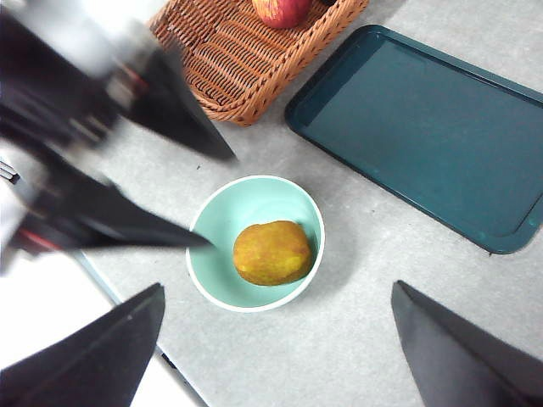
Suppose the arm on whichever side of the frame is closer handles the plate @ 424,127. Is that the left-side arm? no
If this photo were placed immediately to the right of another photo, would the plate @ 424,127 be closer to the join than to this photo's outer edge? no
